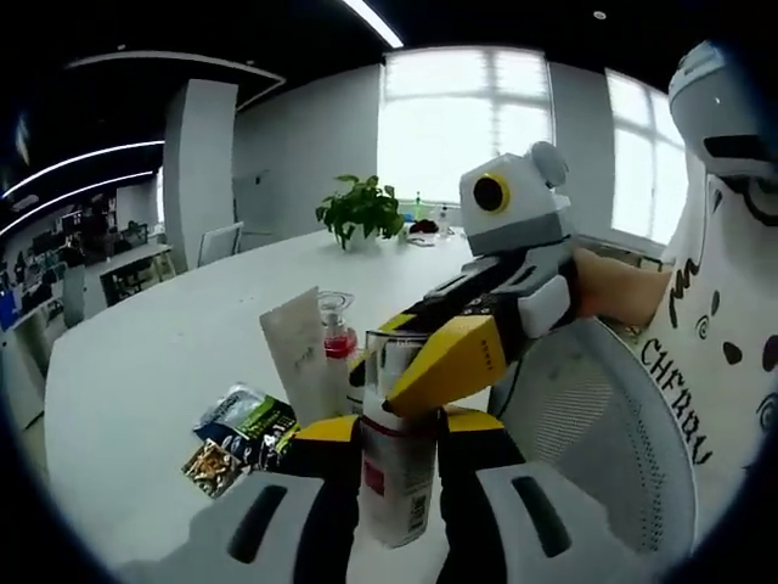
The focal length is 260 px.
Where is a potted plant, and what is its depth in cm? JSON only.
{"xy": [366, 209], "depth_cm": 100.4}
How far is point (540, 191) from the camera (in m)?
0.127
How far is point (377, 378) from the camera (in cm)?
9.9
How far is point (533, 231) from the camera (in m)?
0.138
